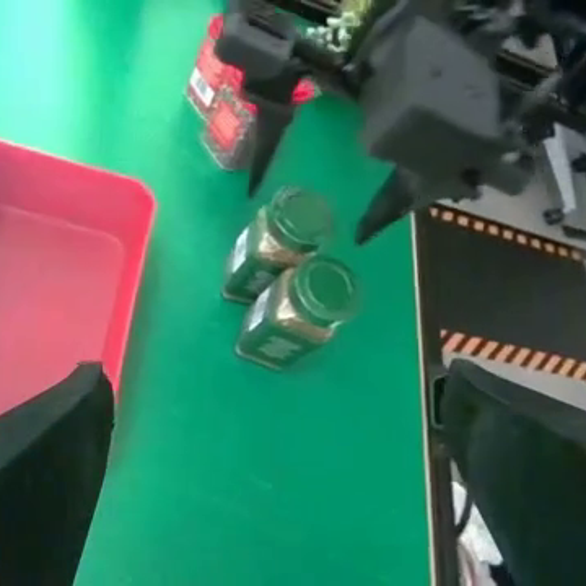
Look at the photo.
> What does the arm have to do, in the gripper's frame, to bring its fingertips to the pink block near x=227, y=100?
left by 0.5 inches, then up by 2.4 inches, then forward by 14.0 inches
